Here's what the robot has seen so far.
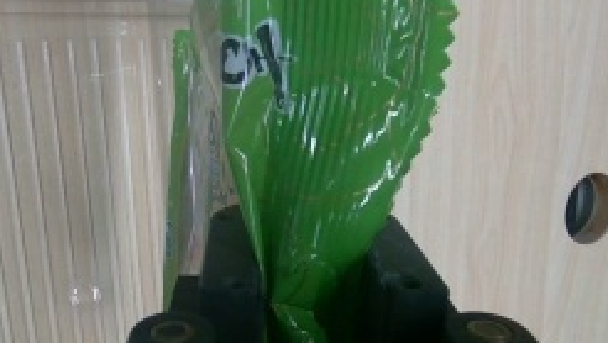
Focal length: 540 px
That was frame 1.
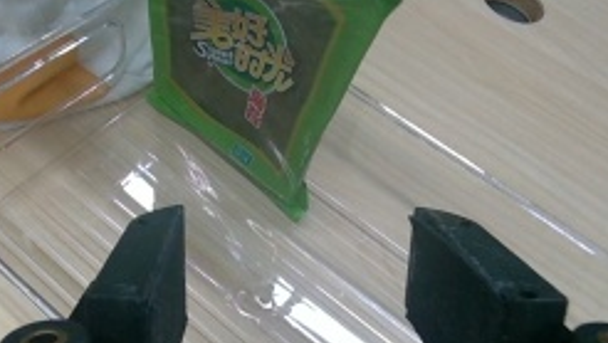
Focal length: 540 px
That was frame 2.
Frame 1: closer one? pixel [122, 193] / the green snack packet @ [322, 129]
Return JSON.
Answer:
{"result": "green snack packet @ [322, 129]"}
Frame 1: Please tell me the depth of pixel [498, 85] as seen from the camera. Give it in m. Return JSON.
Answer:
{"result_m": 0.336}
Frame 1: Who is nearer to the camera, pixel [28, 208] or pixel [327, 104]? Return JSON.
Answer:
{"result": "pixel [327, 104]"}
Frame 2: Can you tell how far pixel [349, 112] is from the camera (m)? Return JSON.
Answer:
{"result_m": 0.343}
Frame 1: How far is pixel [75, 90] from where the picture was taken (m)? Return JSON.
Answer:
{"result_m": 0.234}
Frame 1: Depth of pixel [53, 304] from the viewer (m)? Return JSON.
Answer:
{"result_m": 0.238}
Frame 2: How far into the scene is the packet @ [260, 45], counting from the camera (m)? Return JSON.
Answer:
{"result_m": 0.227}
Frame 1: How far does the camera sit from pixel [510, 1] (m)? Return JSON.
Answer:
{"result_m": 0.332}
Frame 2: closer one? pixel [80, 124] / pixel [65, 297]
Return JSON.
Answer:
{"result": "pixel [65, 297]"}
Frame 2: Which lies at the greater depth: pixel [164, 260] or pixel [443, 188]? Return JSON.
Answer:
{"result": "pixel [443, 188]"}
